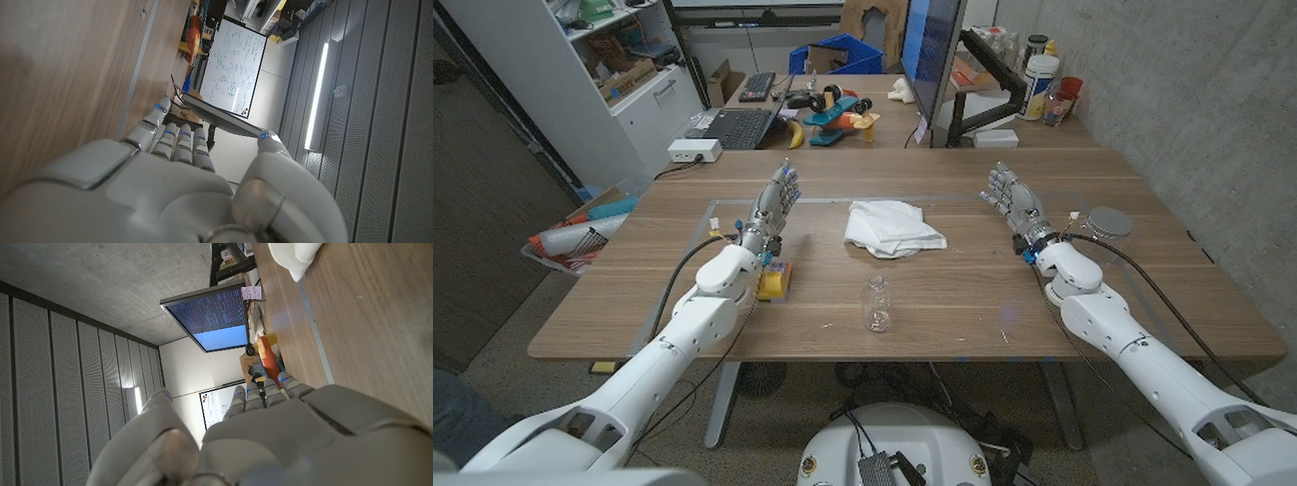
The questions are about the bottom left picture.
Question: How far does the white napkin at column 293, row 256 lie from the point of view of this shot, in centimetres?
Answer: The distance between the lens and the white napkin at column 293, row 256 is 19.3cm.

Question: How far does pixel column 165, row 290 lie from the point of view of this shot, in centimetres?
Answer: The distance between the lens and pixel column 165, row 290 is 142.3cm.

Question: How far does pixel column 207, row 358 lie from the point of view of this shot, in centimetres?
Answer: The distance between the lens and pixel column 207, row 358 is 239.9cm.

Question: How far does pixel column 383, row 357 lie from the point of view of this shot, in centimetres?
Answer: The distance between the lens and pixel column 383, row 357 is 13.7cm.

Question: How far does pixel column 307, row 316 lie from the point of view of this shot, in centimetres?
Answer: The distance between the lens and pixel column 307, row 316 is 26.1cm.

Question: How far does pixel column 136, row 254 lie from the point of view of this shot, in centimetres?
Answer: The distance between the lens and pixel column 136, row 254 is 105.4cm.

